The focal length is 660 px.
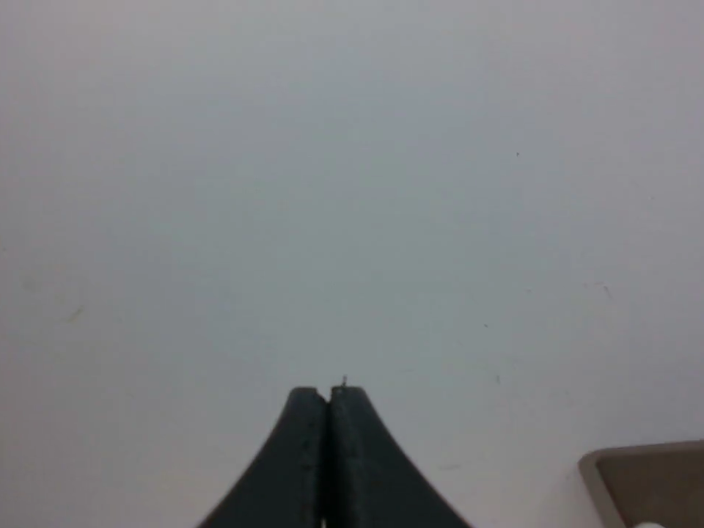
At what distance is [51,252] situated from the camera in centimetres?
57.7

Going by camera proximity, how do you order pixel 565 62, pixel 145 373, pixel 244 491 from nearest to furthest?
1. pixel 244 491
2. pixel 565 62
3. pixel 145 373

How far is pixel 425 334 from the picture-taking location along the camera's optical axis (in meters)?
0.574

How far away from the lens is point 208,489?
60.5cm

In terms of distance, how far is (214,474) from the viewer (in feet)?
1.977

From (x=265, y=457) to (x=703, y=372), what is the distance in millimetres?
570

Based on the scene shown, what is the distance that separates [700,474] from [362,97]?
1.367ft

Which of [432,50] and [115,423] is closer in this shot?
[432,50]

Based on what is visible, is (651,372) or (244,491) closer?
(244,491)

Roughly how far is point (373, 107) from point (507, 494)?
1.169 feet

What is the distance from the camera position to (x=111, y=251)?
575 millimetres

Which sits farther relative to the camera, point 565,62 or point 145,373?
point 145,373

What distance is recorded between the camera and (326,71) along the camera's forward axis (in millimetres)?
542

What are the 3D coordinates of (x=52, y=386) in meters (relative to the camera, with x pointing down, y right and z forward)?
(0.114, -0.277, 0.599)

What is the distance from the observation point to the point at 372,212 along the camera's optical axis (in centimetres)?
55.9

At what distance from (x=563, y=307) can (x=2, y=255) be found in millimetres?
491

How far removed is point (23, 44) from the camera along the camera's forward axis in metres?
0.547

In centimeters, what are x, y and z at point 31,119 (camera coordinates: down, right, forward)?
(-12.4, -27.5, 55.8)

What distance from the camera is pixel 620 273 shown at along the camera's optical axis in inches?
22.00

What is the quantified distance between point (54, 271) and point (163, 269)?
0.328 feet

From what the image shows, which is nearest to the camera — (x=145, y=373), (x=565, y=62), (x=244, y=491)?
(x=244, y=491)

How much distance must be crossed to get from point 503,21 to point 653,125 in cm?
14.3

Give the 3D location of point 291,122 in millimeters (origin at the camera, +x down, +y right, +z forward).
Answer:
(-118, -50, 549)
